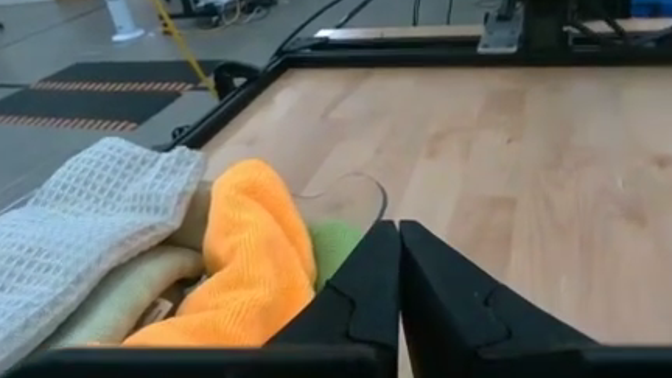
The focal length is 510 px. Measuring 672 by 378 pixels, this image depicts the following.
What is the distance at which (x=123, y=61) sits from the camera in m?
3.921

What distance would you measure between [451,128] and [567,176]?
0.452ft

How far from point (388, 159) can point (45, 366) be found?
18.27 inches

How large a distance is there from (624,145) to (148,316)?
415mm

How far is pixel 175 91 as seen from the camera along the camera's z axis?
318.1 cm

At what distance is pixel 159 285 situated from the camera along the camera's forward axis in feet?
0.918

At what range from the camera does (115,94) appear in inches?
130.92

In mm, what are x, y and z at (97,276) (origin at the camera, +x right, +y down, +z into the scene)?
(-119, 43, 257)

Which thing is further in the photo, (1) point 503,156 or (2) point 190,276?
(1) point 503,156

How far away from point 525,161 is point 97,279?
35.9cm

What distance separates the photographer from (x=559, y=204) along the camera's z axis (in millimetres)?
395

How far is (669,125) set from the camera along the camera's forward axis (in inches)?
18.11

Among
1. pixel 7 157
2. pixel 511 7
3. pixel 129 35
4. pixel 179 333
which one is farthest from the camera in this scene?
pixel 129 35

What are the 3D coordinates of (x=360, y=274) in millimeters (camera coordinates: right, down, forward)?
(4, 13, 79)

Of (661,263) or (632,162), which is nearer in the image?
(661,263)

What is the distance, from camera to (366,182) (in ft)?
1.535

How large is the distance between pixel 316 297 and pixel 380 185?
39.0 centimetres

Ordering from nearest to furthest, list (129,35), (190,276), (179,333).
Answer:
(179,333)
(190,276)
(129,35)

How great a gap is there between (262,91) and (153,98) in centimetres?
268.7

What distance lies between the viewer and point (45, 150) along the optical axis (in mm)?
2759

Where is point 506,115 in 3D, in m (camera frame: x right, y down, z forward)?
(0.182, -0.078, 0.529)

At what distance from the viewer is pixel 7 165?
2.670 meters

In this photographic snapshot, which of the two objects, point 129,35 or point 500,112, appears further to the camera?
point 129,35
